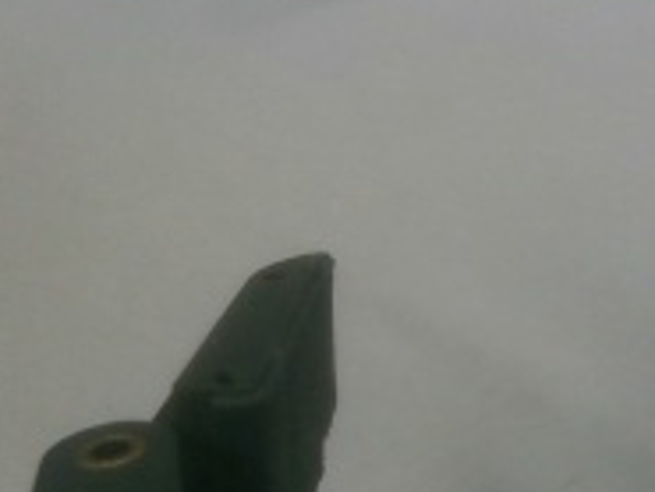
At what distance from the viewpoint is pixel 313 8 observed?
279 millimetres

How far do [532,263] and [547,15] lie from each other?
109mm

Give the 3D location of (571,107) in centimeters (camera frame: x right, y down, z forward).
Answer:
(7.1, -4.0, 21.6)

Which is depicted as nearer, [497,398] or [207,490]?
[207,490]

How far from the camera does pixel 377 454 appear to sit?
0.510 ft

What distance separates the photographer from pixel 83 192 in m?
0.234

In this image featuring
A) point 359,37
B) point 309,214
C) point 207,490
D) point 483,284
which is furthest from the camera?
point 359,37

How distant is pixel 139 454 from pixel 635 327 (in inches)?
4.91

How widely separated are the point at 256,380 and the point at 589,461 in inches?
3.80

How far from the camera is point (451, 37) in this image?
25.1cm

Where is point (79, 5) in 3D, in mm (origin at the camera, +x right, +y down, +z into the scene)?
(-93, -92, 313)

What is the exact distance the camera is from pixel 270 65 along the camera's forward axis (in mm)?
260

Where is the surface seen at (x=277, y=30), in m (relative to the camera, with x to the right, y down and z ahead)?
(-0.016, -0.075, 0.274)

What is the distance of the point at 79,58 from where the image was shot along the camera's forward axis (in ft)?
0.937

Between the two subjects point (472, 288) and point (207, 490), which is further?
point (472, 288)

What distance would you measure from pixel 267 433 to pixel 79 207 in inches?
6.79

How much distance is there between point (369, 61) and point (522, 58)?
0.049 metres

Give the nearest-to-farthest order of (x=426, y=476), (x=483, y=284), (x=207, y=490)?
(x=207, y=490) → (x=426, y=476) → (x=483, y=284)

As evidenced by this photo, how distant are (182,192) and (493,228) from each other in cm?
8.9

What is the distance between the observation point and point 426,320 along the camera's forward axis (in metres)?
0.175

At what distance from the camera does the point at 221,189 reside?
222 mm

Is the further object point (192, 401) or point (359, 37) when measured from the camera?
point (359, 37)

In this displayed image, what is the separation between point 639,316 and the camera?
163mm
